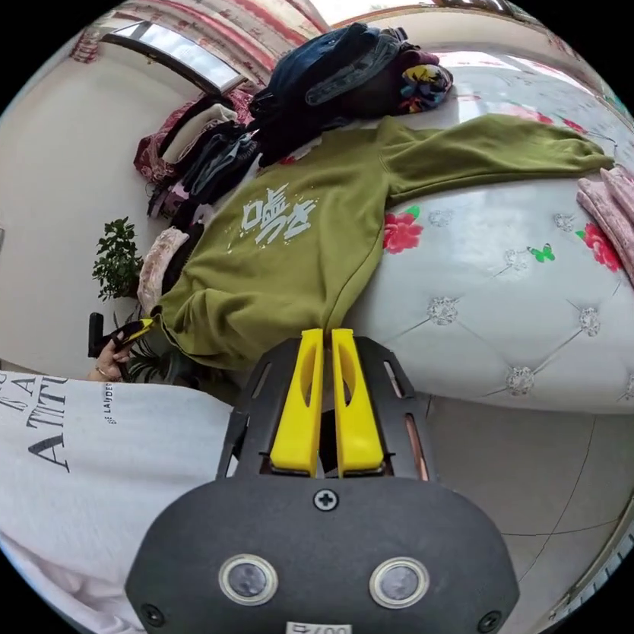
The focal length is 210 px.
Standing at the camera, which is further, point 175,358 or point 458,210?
point 175,358

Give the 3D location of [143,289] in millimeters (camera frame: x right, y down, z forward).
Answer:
(-769, -140, 765)

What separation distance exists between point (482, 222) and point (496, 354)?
193 mm

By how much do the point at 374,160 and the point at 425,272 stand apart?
11.15 inches

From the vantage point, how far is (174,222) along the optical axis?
3.988 ft

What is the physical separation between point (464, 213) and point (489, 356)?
21.5 centimetres

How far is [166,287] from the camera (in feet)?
2.541

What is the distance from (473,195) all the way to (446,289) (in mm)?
185

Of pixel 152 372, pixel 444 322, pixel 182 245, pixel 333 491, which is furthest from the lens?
pixel 152 372

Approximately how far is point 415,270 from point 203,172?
108.9 centimetres

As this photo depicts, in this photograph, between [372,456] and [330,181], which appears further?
[330,181]

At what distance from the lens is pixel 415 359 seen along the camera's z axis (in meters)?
0.250

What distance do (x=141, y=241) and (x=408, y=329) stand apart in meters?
1.997

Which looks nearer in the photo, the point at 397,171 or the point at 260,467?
the point at 260,467

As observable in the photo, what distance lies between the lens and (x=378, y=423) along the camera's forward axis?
0.218ft

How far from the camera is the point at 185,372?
4.685ft

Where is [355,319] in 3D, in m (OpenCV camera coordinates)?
(0.055, 0.003, 0.306)

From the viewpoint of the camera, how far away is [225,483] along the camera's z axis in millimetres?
44

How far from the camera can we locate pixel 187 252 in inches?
32.16

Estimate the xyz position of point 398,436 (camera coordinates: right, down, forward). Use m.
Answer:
(0.027, 0.039, 0.061)

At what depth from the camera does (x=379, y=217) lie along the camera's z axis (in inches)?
12.47

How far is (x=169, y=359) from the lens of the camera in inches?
55.95

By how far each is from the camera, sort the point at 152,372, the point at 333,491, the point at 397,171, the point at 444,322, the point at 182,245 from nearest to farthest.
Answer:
the point at 333,491, the point at 444,322, the point at 397,171, the point at 182,245, the point at 152,372
